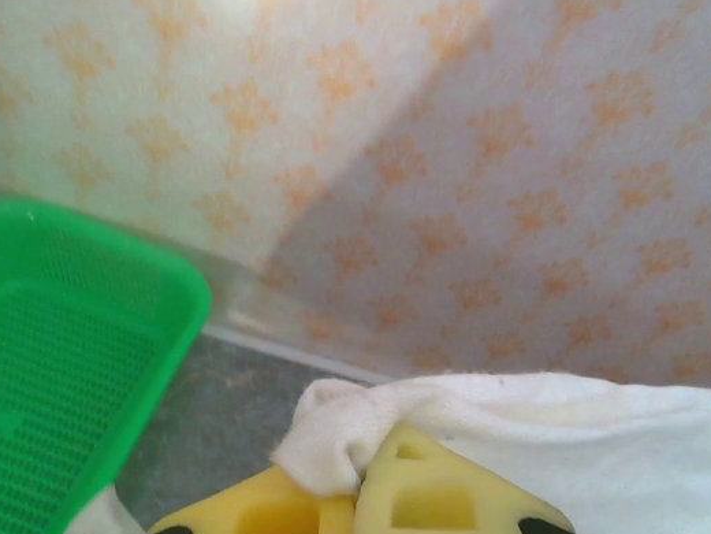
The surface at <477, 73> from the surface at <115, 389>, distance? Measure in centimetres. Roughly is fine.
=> 46 centimetres.
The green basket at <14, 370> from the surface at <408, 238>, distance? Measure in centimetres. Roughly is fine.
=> 41 centimetres.
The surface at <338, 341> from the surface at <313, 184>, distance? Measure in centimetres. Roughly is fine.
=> 23 centimetres.
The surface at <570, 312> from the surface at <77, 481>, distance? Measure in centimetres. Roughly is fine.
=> 52 centimetres.
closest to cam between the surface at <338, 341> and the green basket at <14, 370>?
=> The green basket at <14, 370>.
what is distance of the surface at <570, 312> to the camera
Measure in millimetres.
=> 594 millimetres.
